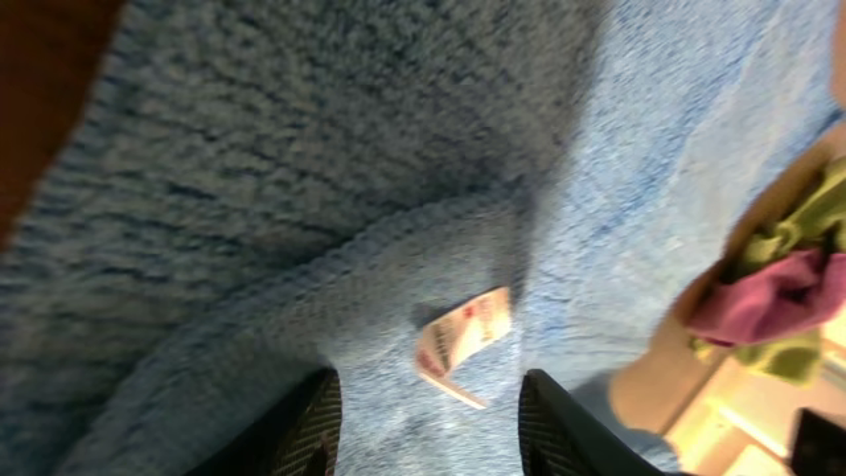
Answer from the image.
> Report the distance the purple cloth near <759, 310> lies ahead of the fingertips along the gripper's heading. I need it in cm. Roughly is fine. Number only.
22
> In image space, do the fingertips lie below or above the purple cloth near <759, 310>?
below
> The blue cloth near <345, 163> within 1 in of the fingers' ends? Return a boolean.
false
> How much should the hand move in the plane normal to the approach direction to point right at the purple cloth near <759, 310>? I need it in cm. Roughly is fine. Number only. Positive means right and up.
[+28, -14]
